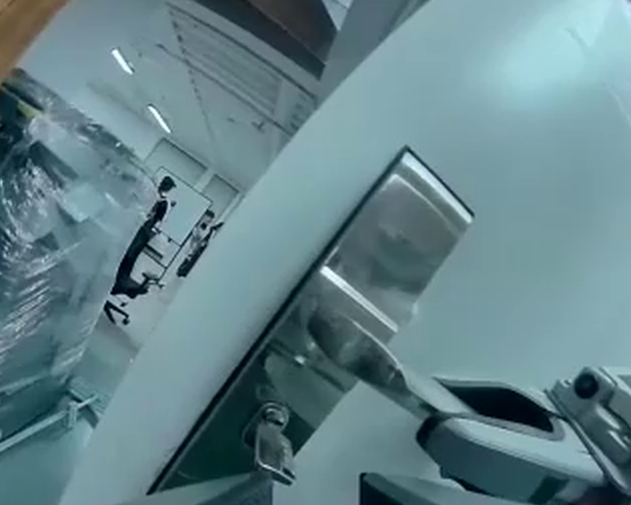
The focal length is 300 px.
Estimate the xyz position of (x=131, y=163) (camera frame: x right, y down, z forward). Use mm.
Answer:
(-502, -268, 781)

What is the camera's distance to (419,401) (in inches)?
4.88

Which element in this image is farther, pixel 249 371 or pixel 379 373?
pixel 249 371

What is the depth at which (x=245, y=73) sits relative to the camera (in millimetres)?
2639

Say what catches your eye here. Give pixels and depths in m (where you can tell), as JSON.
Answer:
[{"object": "small key", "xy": [271, 433]}, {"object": "steel lock plate", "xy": [375, 273], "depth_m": 0.185}]

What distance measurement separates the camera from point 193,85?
3343mm

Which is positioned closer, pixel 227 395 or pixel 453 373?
pixel 227 395

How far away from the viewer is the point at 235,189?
4.303 meters

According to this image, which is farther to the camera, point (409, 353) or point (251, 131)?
point (251, 131)

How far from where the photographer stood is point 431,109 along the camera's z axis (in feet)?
0.686

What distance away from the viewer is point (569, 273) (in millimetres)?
226

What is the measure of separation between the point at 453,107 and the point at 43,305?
937 millimetres

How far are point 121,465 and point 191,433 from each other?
0.217ft

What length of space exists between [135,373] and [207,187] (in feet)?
14.424

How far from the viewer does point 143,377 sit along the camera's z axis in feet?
0.544

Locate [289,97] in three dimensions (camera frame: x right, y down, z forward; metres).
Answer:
(-0.223, -1.386, 2.663)

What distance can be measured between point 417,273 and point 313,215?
0.076 meters

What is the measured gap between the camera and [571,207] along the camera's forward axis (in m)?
0.230
